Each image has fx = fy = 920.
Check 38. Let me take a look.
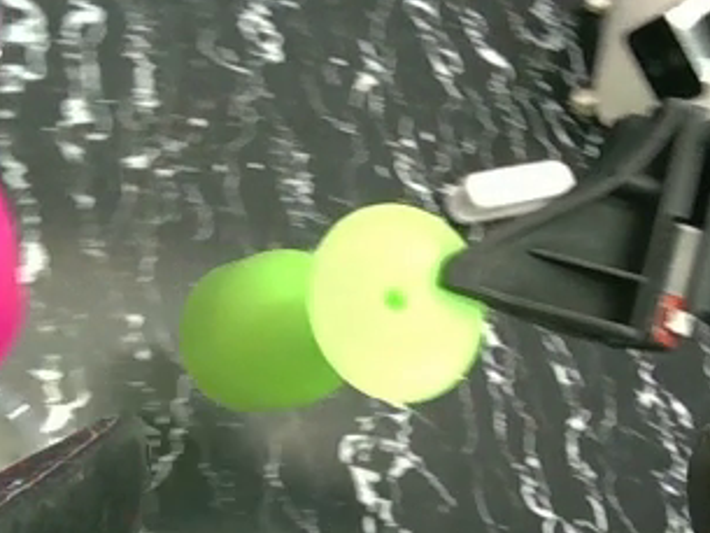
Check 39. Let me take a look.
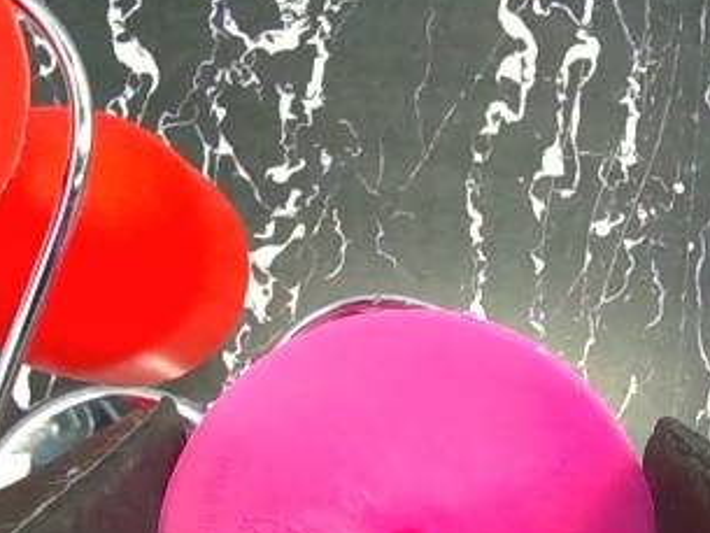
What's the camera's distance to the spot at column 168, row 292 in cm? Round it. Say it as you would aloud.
twenty-six centimetres
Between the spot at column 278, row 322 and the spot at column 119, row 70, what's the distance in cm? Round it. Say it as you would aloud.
sixteen centimetres
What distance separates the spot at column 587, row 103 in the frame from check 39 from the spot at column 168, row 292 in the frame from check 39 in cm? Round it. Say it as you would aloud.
thirty-six centimetres
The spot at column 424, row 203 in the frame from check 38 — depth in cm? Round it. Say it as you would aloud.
seventy centimetres
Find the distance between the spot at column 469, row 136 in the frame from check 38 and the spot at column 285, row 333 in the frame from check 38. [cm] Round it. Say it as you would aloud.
forty centimetres
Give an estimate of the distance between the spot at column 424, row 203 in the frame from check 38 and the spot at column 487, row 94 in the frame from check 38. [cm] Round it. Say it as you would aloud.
fourteen centimetres
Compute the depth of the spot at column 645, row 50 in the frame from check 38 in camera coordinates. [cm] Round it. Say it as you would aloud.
forty centimetres
